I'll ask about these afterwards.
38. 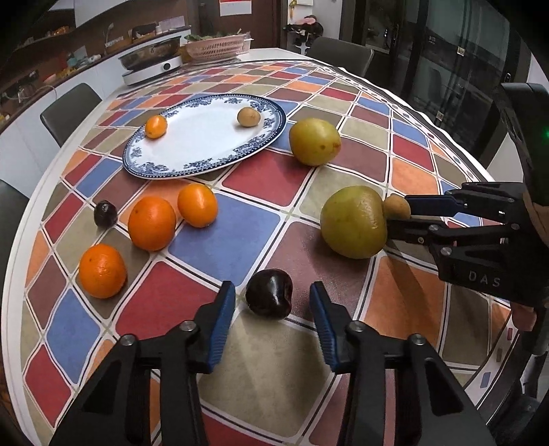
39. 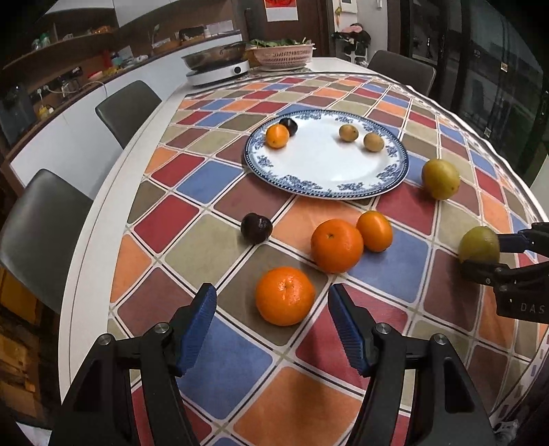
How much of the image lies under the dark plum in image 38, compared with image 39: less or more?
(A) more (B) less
B
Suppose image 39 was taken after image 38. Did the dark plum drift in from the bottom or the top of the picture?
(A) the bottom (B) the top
A
